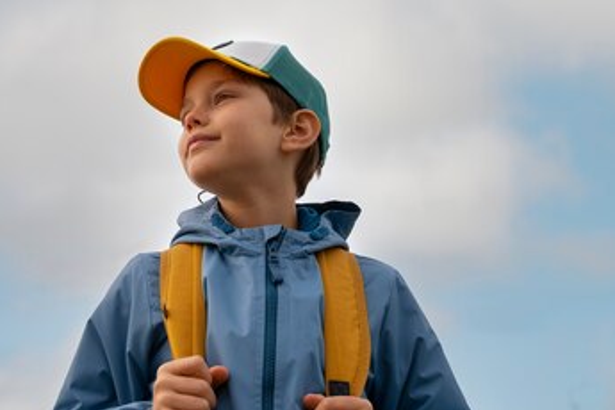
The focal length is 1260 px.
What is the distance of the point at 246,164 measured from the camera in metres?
3.91

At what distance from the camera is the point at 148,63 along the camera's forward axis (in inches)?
159

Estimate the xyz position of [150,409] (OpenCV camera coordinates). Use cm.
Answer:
(-44, 57, 350)

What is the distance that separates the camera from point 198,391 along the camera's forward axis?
3.34 metres

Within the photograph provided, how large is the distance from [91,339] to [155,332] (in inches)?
9.9

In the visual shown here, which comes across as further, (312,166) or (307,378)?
(312,166)

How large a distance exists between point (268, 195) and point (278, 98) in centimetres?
31

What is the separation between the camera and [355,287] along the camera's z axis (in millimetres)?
3780

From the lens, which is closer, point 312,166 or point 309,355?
point 309,355

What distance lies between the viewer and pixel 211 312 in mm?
3595

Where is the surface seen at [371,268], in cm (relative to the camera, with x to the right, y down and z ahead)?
(20, 20, 398)

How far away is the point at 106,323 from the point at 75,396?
0.24 metres

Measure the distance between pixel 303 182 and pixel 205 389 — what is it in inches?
41.2

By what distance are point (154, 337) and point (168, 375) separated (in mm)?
367

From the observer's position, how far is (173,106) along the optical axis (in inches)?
165

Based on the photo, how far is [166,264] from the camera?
376 cm

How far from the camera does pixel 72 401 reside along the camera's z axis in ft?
12.4

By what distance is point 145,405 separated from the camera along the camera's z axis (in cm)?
355

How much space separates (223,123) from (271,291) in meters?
0.58

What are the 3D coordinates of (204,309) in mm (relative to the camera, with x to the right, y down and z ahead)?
(-297, 300, 3617)
